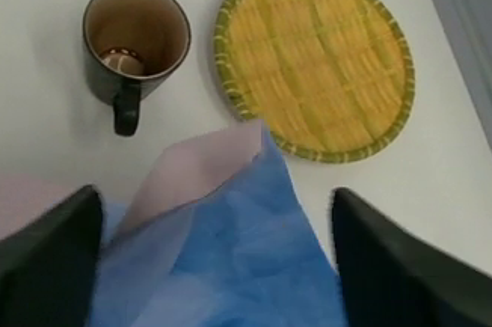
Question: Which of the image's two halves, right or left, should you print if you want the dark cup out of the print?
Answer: Right.

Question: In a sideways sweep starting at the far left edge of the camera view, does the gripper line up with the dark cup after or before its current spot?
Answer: Before.

